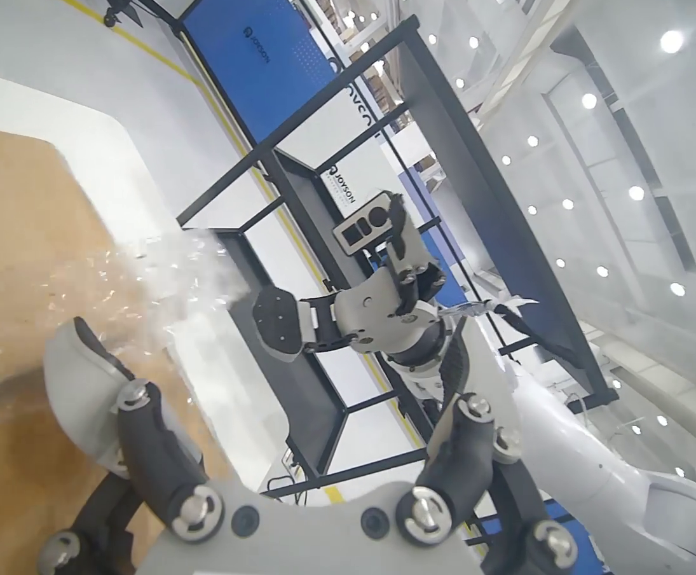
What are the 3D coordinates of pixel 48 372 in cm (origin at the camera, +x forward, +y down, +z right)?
(6.9, 2.2, -8.0)

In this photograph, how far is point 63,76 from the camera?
1.24 metres

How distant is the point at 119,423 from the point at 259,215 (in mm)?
1049

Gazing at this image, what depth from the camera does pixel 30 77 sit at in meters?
1.06

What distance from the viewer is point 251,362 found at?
487mm

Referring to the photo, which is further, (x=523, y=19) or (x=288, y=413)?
(x=523, y=19)

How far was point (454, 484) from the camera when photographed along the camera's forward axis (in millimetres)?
65

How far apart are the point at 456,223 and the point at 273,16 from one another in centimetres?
256.5

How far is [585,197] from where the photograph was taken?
4394 mm

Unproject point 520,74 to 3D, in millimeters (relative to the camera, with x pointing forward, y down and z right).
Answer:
(4179, -2753, 2232)

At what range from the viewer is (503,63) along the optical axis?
3933 mm

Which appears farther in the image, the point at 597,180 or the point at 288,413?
the point at 597,180

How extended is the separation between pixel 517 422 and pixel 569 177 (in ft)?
18.08

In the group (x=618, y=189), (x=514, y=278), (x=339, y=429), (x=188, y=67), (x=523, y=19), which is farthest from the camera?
(x=618, y=189)

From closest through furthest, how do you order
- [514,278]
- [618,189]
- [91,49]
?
[514,278] < [91,49] < [618,189]

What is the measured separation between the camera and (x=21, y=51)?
3.479ft

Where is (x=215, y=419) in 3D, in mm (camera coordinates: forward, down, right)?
(362, 169, -168)

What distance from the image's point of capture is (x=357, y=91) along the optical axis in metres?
2.64

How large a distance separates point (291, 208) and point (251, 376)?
36.2 cm

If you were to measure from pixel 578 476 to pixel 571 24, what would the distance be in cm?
500.7

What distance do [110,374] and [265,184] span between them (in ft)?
10.27

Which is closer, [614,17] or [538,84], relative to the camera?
[614,17]

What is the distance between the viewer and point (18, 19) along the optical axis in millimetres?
1101
